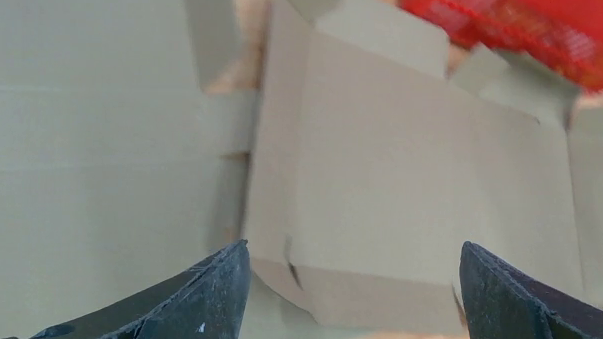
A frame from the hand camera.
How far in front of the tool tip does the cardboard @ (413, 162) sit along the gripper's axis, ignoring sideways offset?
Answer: 25.7 centimetres.
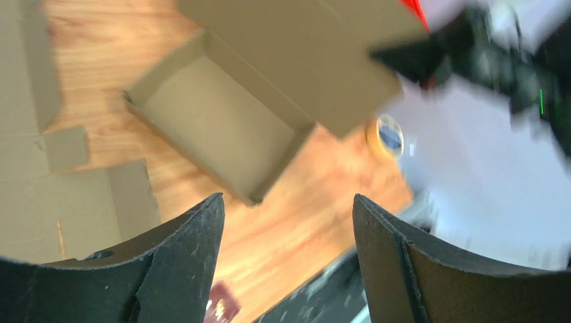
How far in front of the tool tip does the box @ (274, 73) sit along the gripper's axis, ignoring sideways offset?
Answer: 34.7 centimetres.
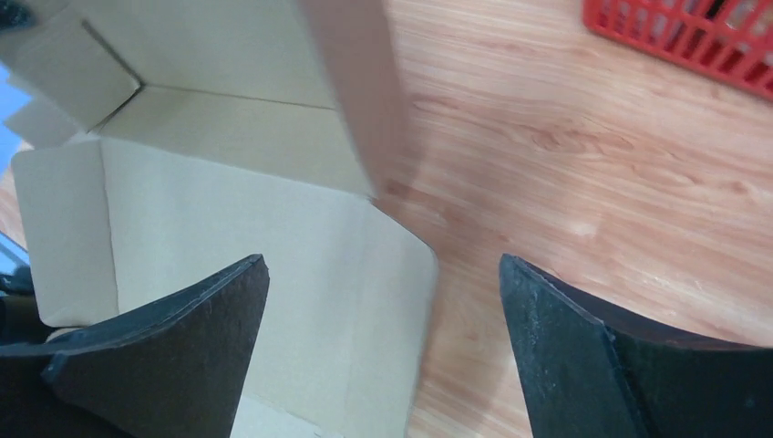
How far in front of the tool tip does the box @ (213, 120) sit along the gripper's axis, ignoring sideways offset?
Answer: 17.4 centimetres.
